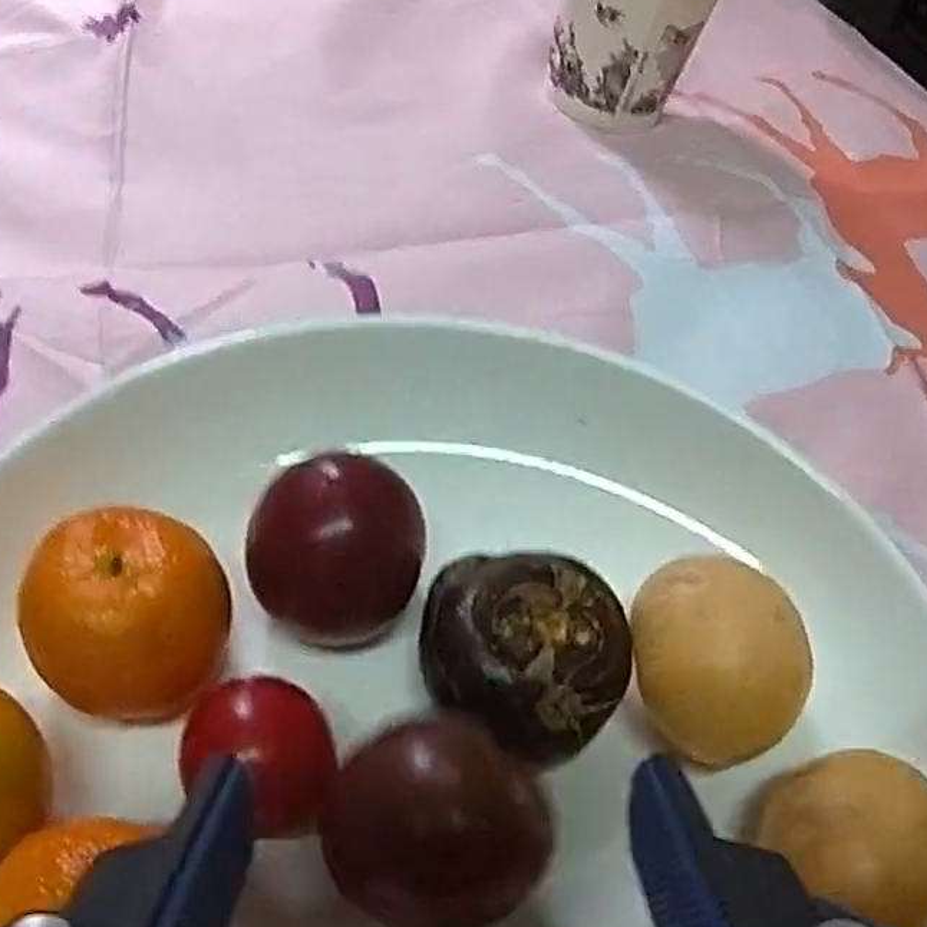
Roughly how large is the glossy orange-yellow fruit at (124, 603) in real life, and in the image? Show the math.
Actual size: about 4.3 cm
Opposite edges: (124, 507), (124, 721)
Size in the image = 721 - 507 = 214 px
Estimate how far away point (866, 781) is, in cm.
15.6
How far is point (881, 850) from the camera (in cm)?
14.7
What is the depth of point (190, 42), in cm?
34.7
